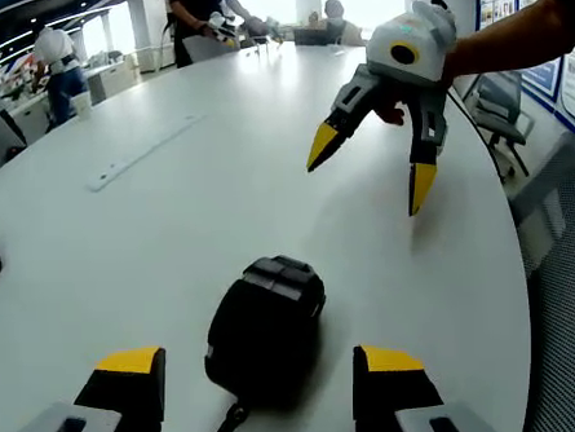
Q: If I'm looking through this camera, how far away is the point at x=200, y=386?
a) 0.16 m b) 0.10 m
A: a
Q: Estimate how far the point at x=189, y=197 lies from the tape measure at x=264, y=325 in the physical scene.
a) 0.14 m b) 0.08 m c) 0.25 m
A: c
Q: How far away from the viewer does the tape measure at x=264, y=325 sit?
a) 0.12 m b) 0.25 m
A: a
